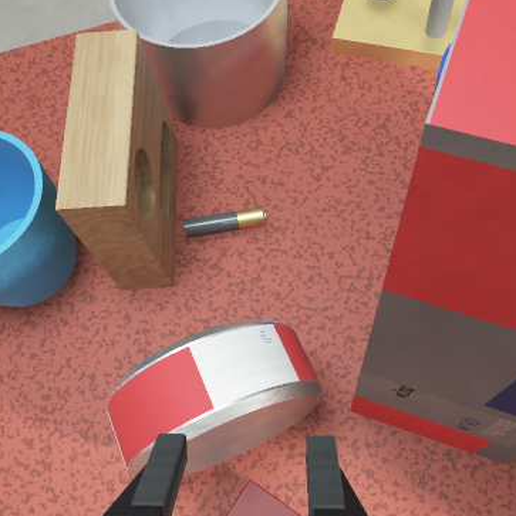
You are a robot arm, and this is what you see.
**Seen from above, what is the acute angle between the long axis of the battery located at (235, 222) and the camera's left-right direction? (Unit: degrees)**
8°.

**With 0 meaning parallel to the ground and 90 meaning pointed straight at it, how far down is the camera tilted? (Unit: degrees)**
64°.

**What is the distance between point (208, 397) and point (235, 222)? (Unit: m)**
0.135 m.

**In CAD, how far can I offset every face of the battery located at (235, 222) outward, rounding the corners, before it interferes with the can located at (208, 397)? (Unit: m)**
0.077 m.

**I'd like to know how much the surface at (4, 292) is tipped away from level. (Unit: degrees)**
82°.

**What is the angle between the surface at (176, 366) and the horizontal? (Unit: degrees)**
6°.

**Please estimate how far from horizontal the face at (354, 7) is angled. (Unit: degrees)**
0°.

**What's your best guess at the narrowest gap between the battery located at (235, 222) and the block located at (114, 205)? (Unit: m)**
0.006 m.

